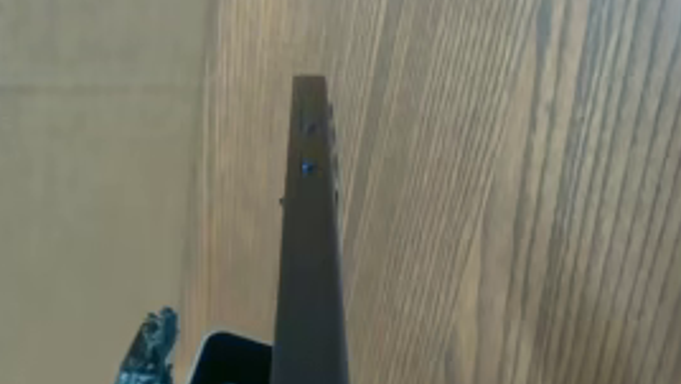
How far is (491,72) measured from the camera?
1.320ft

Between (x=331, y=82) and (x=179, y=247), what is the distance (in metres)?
0.21

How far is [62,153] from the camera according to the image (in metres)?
0.54

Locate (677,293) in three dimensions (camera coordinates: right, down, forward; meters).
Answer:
(0.141, 0.043, 0.342)

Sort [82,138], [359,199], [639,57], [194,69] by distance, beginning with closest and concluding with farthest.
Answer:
[639,57] → [359,199] → [82,138] → [194,69]

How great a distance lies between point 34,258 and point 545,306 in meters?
0.35

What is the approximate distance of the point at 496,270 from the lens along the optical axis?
1.354ft

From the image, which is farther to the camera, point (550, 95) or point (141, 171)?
point (141, 171)

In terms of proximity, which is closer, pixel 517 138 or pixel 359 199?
pixel 517 138

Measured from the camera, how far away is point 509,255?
40.5 cm

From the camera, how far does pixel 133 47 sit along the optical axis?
0.55 metres

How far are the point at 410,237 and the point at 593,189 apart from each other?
117mm

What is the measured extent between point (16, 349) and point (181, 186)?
0.17 metres

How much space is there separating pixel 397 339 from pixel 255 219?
0.14m

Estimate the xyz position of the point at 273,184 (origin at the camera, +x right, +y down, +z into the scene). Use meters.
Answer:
(-0.044, -0.004, 0.542)

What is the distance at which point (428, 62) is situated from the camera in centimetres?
43.2

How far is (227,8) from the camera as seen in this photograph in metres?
0.56

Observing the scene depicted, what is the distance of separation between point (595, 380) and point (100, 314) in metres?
0.38

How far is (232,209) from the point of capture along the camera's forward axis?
1.907 feet

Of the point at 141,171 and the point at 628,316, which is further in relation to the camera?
the point at 141,171

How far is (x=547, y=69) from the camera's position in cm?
37.9

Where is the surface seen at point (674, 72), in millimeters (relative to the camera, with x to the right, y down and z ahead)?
(133, -47, 335)

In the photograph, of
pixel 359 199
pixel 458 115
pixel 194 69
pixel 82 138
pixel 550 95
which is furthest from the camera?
pixel 194 69
